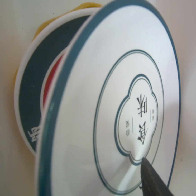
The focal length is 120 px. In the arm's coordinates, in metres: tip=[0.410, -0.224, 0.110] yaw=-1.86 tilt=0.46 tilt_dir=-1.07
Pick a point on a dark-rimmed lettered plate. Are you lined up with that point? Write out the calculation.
Dark-rimmed lettered plate: pixel (29, 86)
Spot straight below the gripper: (113, 165)
Offset right in the image ≈ -0.068 m
Offset up in the image ≈ 0.058 m
Image right, in the arm's axes = (cos(yaw), sin(yaw)) = (cos(-1.86), sin(-1.86)) = (-0.285, -0.958)
Image up, in the arm's axes = (-sin(yaw), cos(yaw)) = (0.958, -0.285)
Move = offset right · image right + offset up · image up = -0.068 · (-0.285, -0.958) + 0.058 · (0.958, -0.285) = (0.075, 0.049) m
New position = tip + move = (0.410, -0.224) + (0.075, 0.049) = (0.485, -0.175) m
Distance to move = √(0.075² + 0.049²) = 0.090 m
Lined up (within 0.02 m)? 0.090 ≥ 0.02, so no
